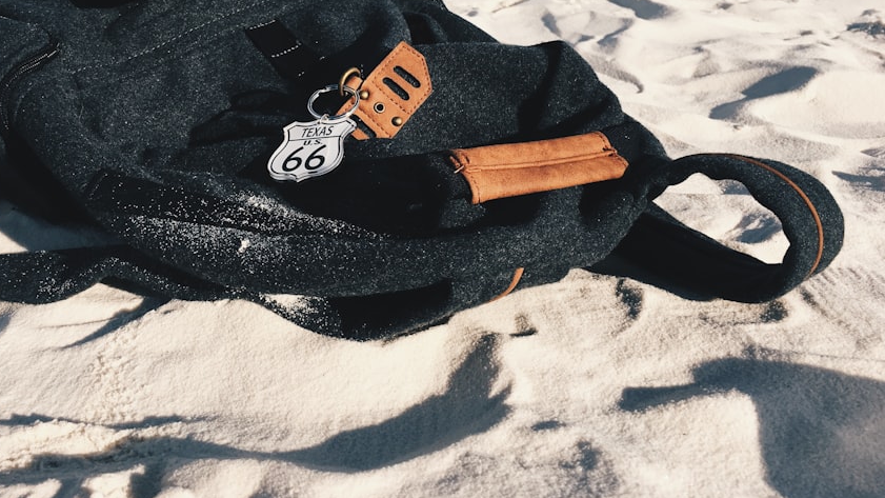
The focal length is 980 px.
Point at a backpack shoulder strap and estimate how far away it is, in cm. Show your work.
Position in the image: (719, 261)
Opposite edges: (595, 267), (841, 213)
Span in pixels = √((841 − 595)² + (267 − 213)²) = 252 px
Physical span ≈ 14.0 cm
Depth = focal length × physical span ÷ span in pixels = 980 × 14.0 ÷ 252 = 54.4 cm
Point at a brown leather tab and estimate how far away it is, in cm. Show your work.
Position in the image: (537, 166)
Opposite edges: (461, 173), (623, 158)
Span in pixels = √((623 − 461)² + (173 − 158)²) = 163 px
Physical span ≈ 9.0 cm
Depth = focal length × physical span ÷ span in pixels = 980 × 9.0 ÷ 163 = 54.1 cm
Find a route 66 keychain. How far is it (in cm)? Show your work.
Position in the image: (314, 141)
Opposite edges: (279, 179), (357, 93)
Span in pixels = √((357 − 279)² + (179 − 93)²) = 116 px
Physical span ≈ 6.7 cm
Depth = focal length × physical span ÷ span in pixels = 980 × 6.7 ÷ 116 = 56.6 cm
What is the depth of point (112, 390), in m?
0.499
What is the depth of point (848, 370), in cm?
49.9
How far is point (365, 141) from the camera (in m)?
0.592
